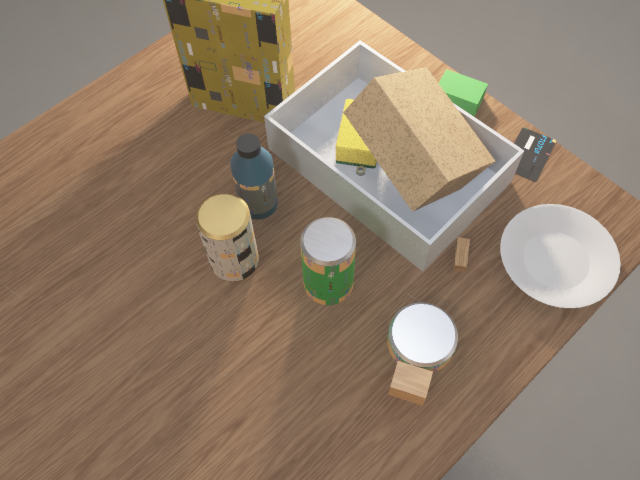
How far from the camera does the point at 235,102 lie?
1.013m

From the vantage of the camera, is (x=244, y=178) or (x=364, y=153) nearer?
(x=244, y=178)

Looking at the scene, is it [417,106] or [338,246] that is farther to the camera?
[417,106]

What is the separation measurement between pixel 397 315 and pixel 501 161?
0.284 m

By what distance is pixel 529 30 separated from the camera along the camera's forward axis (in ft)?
6.632

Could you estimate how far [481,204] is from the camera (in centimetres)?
92.0

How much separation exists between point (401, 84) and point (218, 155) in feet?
0.973

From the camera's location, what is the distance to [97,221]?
955 mm

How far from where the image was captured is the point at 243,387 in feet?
2.737

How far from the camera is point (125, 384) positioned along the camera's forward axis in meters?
0.838

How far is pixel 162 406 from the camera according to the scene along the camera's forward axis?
2.704 ft

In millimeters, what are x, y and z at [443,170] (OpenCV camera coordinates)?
(153, -86, 837)

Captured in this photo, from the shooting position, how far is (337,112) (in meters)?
1.040

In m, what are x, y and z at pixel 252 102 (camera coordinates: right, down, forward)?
(-0.100, -0.204, 1.001)

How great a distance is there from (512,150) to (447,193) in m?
0.106

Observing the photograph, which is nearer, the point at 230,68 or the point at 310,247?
the point at 310,247

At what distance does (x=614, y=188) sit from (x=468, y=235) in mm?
230
